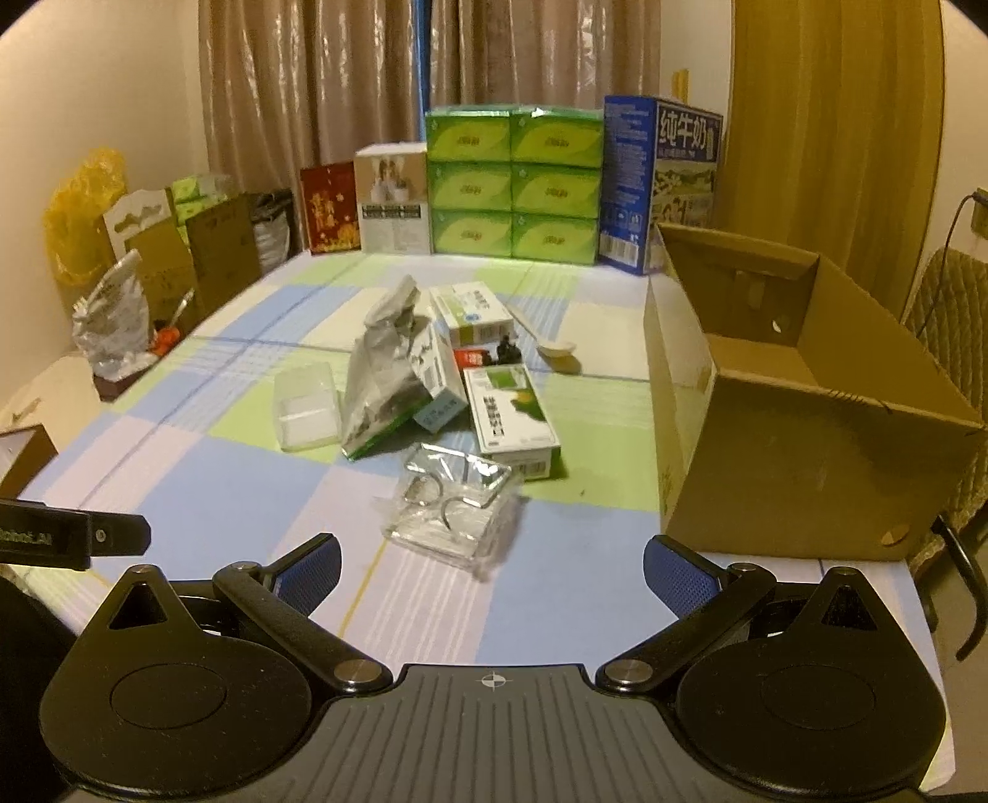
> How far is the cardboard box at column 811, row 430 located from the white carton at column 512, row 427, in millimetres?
~199 millimetres
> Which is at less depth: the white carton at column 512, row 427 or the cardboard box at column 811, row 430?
the cardboard box
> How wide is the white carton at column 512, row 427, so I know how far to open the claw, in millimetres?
~54 millimetres
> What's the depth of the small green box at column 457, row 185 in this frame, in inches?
~25.4 inches
